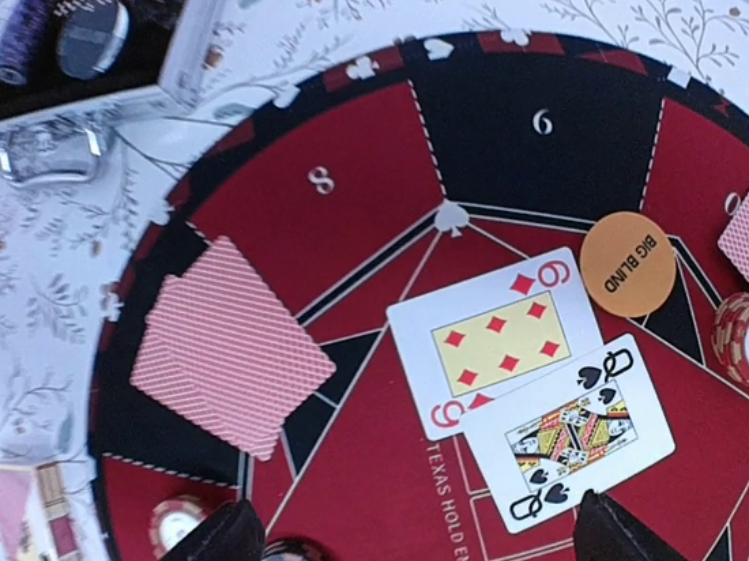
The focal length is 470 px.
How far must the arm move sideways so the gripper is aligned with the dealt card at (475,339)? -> 2.8 centimetres right, approximately.
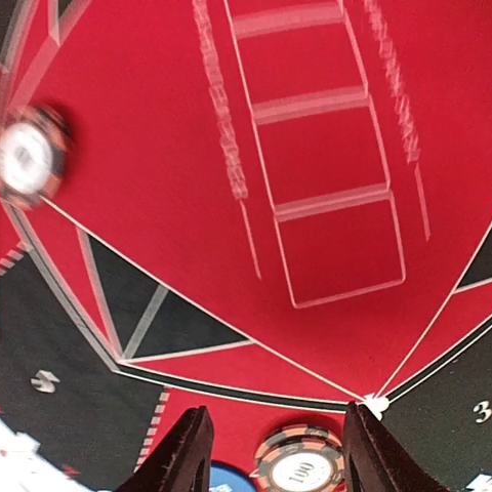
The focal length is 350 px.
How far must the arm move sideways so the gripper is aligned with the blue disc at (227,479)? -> 2.3 centimetres left, approximately.
